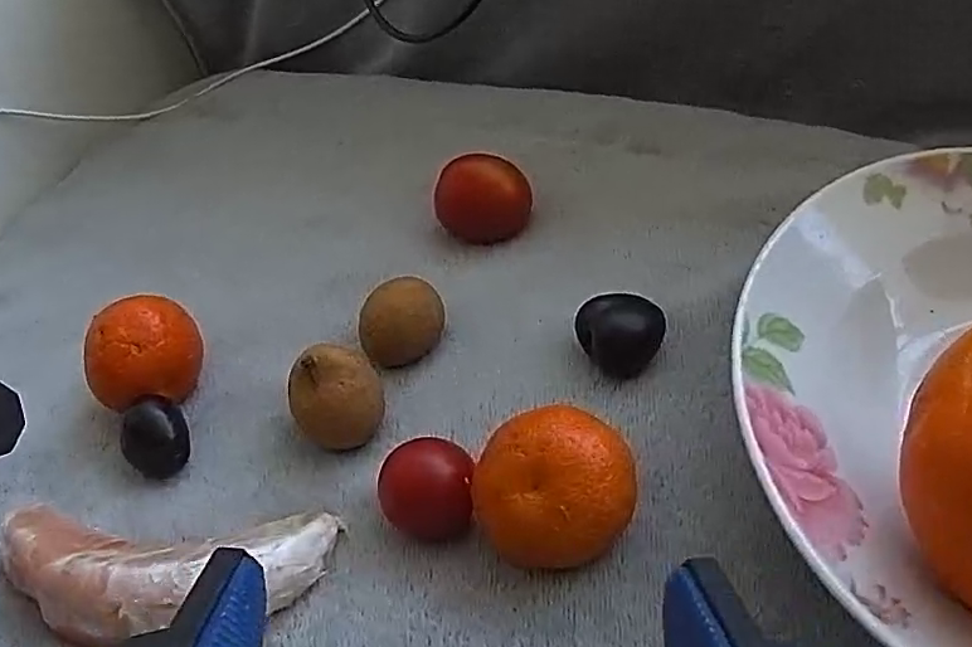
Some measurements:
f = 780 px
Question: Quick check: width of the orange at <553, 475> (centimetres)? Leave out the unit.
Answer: 3.6

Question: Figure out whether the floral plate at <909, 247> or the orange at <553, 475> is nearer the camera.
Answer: orange

